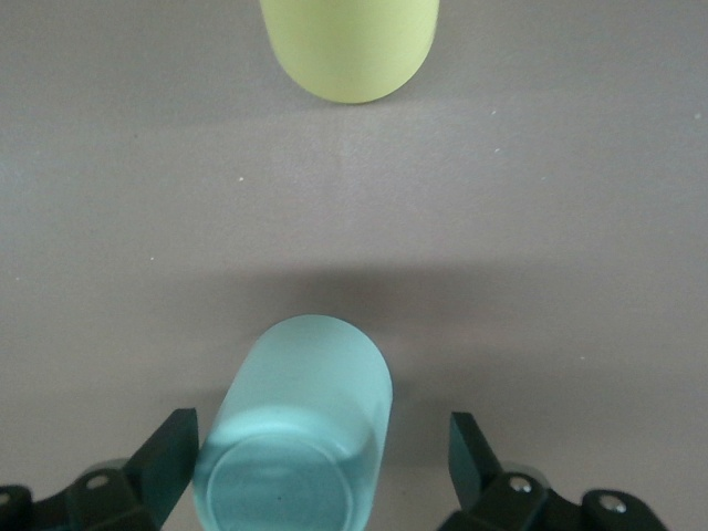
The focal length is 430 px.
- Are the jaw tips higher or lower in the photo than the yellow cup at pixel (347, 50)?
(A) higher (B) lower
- B
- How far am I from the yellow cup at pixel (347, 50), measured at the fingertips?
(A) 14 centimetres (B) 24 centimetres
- A
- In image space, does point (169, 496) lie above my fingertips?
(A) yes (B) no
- B
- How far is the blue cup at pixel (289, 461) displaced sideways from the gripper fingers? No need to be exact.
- 1 centimetre to the left.
